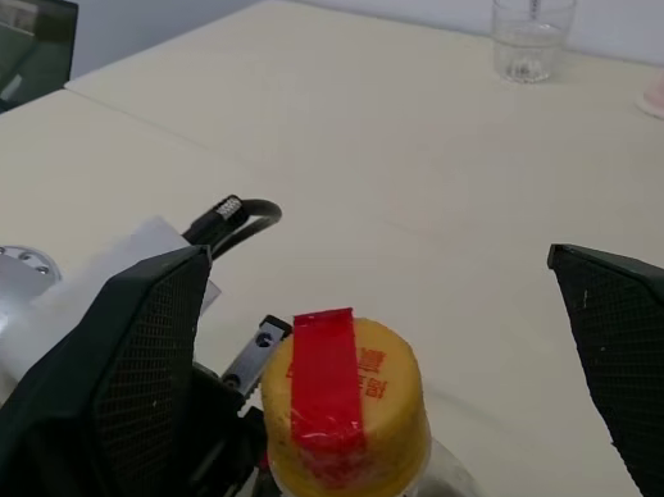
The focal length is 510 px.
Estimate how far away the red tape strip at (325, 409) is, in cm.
9.3
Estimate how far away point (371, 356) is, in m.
0.095
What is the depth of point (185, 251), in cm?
9.6
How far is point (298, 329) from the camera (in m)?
0.103
